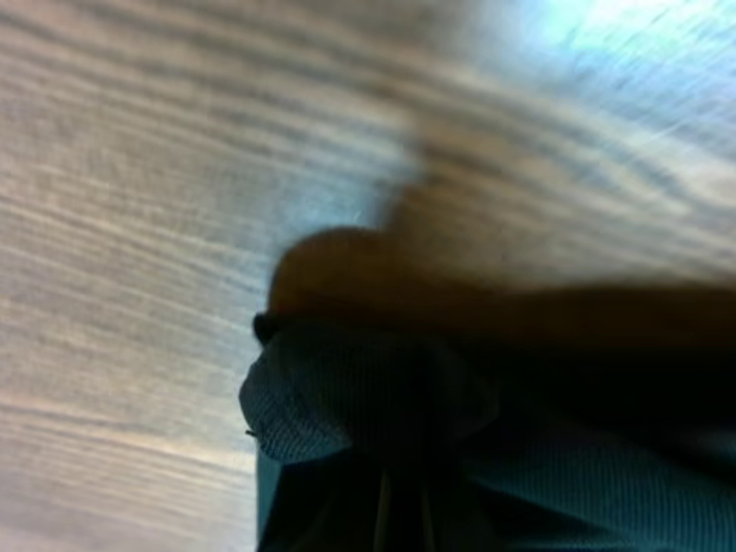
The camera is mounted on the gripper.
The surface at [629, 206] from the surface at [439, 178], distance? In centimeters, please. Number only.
4.7
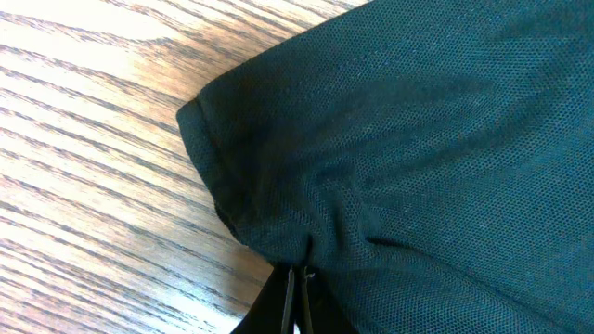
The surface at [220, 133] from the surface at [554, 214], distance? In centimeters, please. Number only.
10.6
